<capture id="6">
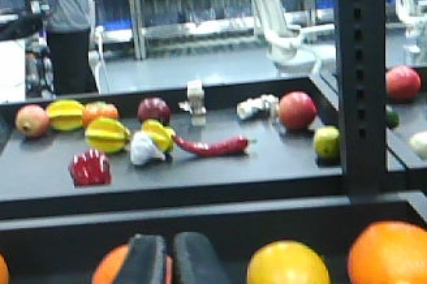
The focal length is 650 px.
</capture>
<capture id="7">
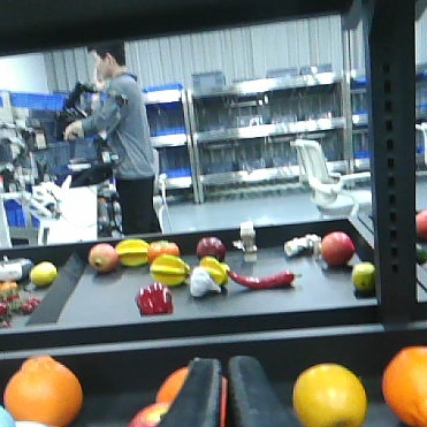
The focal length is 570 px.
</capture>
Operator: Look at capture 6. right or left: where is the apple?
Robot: right
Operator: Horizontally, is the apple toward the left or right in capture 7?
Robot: right
